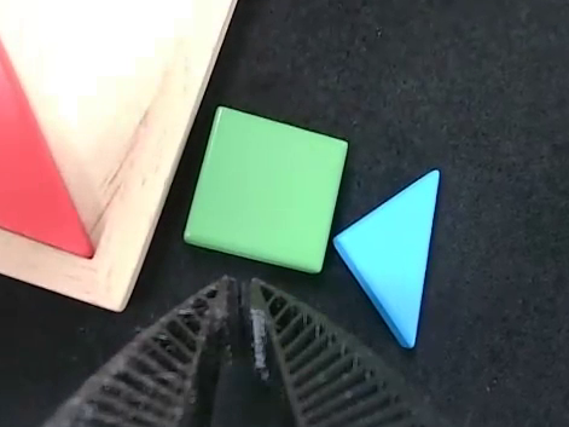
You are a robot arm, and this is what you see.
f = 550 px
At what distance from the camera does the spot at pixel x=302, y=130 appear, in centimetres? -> approximately 14.9 cm
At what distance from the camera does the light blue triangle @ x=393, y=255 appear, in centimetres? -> approximately 14.8 cm
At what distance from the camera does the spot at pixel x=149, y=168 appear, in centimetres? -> approximately 14.4 cm
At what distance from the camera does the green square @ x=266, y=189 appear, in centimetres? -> approximately 14.4 cm
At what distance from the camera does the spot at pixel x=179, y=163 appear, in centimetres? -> approximately 15.1 cm
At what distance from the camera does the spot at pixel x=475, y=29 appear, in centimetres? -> approximately 17.0 cm
